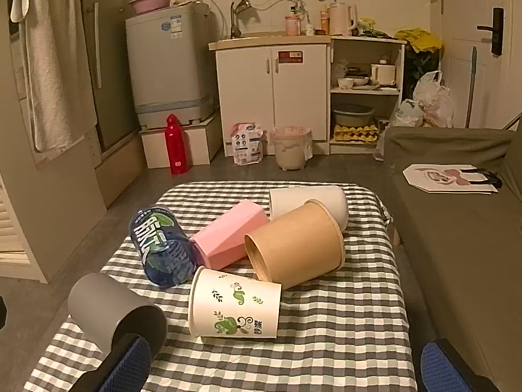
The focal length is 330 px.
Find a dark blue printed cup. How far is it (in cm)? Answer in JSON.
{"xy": [161, 246], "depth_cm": 34.6}
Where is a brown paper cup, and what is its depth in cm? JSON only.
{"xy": [296, 246], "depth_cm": 33.8}
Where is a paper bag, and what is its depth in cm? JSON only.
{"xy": [451, 178], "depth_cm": 106.2}
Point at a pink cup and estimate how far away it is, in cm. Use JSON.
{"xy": [230, 233], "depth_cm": 39.0}
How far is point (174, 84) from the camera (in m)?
1.778
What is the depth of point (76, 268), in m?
1.218
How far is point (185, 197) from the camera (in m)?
0.581
